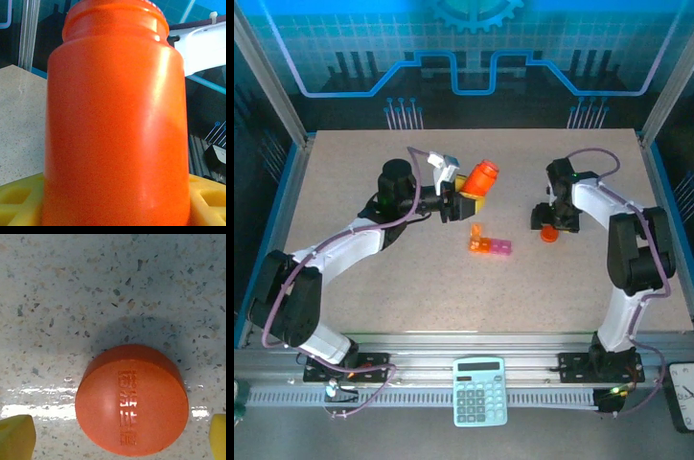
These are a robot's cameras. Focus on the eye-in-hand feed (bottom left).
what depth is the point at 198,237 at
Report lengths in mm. Around 96 millimetres.
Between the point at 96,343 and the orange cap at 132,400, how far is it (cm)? I'd say 3.2 centimetres.
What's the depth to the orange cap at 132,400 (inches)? 4.1 inches from the camera.
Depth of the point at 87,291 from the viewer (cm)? The point at 87,291 sits about 10.8 centimetres away.
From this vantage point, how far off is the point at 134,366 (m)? Maybe 0.099 metres.
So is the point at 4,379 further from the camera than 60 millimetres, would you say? Yes.
